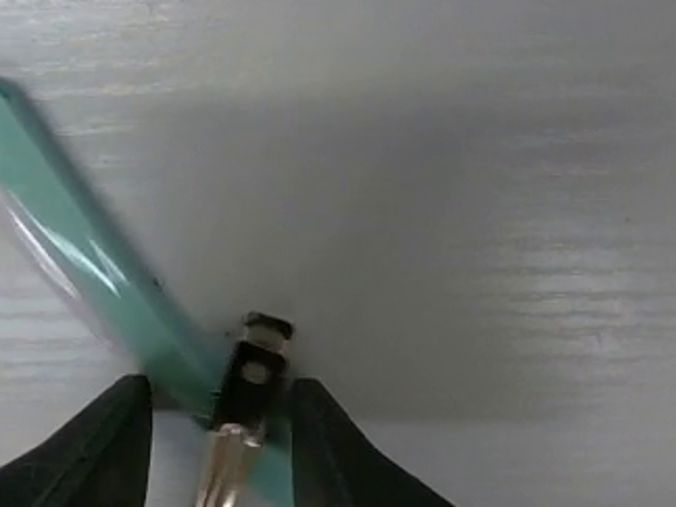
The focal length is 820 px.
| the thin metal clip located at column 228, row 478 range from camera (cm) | 14.9 |
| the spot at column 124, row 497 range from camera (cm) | 12.1 |
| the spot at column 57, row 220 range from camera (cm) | 13.2 |
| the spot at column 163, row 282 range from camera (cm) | 13.9 |
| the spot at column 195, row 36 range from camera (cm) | 12.4 |
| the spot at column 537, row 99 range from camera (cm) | 13.1 |
